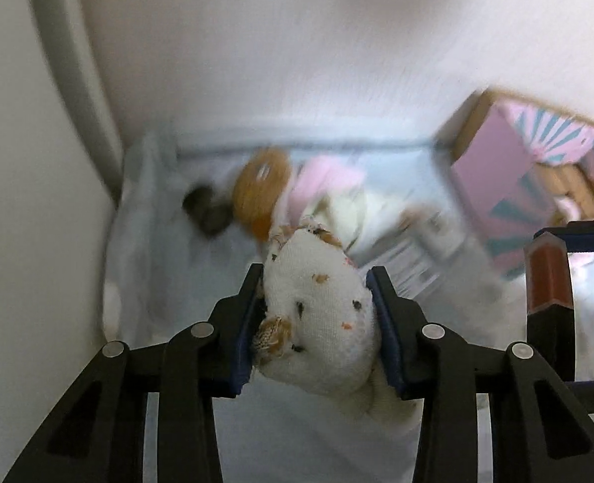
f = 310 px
Point x=389, y=293 and point x=226, y=109 differ in depth, and the closer of them is point x=389, y=293.
Looking through the camera, point x=473, y=326 is about twenty-three centimetres away.
From the lens, point x=297, y=248 is about eleven centimetres away.
Looking at point x=511, y=298 and point x=424, y=365, the one further back is point x=511, y=298.
Taking depth into account, point x=297, y=248 and point x=473, y=326 are twenty centimetres apart.
Point x=327, y=148 sits twenty-nine centimetres from the camera.
